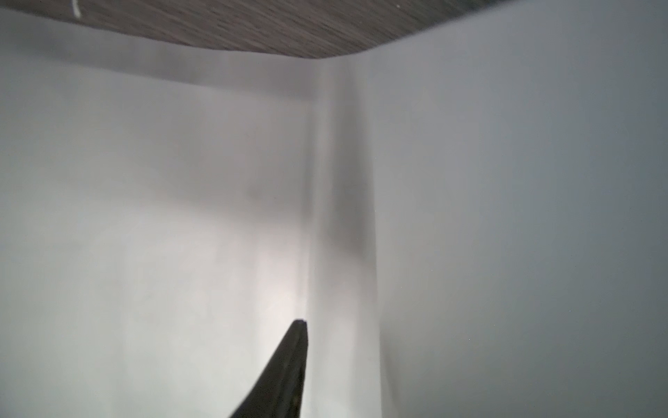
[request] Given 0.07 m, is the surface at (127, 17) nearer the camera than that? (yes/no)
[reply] No
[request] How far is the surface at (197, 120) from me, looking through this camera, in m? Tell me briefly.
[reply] I'd estimate 0.123 m.
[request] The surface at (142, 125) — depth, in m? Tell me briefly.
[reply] 0.116 m from the camera.
